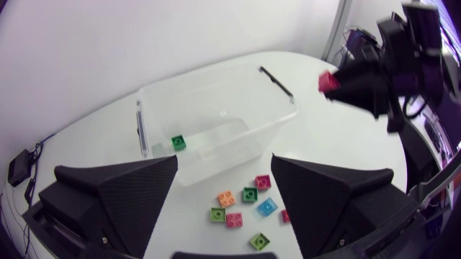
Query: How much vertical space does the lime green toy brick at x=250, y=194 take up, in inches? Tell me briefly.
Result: The lime green toy brick at x=250, y=194 stands 0.8 inches high.
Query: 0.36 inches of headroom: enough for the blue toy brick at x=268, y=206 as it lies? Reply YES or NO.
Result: NO
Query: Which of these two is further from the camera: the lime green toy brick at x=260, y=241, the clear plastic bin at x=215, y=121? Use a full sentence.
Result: Between the clear plastic bin at x=215, y=121 and the lime green toy brick at x=260, y=241, the one that lies farther from the camera is the clear plastic bin.
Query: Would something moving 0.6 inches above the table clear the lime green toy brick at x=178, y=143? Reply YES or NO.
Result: NO
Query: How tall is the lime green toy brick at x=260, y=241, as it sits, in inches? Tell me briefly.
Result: The lime green toy brick at x=260, y=241 stands 0.8 inches high.
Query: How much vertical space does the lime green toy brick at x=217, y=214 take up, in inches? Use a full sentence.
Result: The lime green toy brick at x=217, y=214 rises 0.9 inches from the table.
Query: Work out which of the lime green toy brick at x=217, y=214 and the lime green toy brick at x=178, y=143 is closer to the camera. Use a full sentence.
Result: Looking at the lime green toy brick at x=217, y=214 and the lime green toy brick at x=178, y=143, the camera sits closer to the lime green toy brick at x=217, y=214.
